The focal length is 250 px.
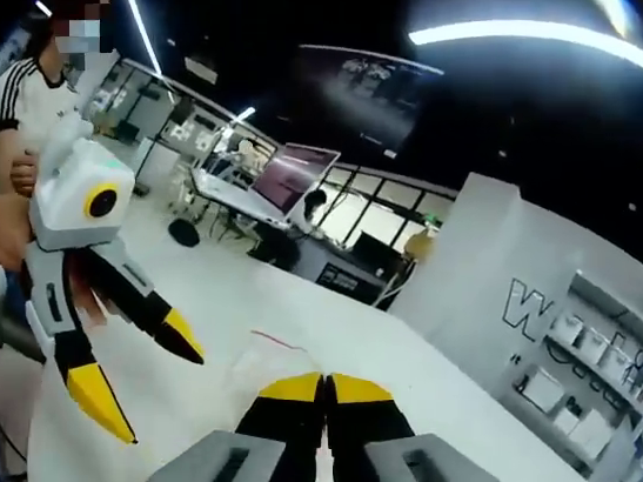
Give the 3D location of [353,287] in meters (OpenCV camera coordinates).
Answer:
(0.346, 0.503, 2.670)

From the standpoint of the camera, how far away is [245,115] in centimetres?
520.1

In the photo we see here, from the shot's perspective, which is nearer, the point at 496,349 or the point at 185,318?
the point at 185,318

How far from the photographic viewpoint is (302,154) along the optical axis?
0.781 m

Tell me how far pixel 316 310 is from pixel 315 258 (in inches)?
74.60

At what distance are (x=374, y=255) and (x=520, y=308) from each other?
2375 millimetres

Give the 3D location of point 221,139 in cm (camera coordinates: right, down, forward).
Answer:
(-229.6, -240.8, 515.5)

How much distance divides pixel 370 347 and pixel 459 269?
94.30 inches

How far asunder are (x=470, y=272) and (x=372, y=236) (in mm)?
1941

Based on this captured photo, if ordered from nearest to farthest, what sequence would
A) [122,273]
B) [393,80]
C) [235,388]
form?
[122,273]
[235,388]
[393,80]

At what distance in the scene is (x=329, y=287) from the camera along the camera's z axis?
8.250 feet

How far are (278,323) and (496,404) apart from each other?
91.0cm

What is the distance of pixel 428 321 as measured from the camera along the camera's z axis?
253.2 centimetres

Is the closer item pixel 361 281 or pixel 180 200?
pixel 361 281

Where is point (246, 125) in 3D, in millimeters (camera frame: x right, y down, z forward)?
(-1769, -2796, 5331)

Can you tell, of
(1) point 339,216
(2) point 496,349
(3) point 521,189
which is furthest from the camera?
(1) point 339,216

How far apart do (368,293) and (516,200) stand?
2.171m

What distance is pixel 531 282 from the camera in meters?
1.950

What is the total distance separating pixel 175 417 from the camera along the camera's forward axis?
0.143 meters

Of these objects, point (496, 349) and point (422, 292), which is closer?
point (496, 349)

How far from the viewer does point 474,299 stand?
2319 millimetres

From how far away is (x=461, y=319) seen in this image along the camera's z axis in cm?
233.3

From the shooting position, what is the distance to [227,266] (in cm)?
54.8
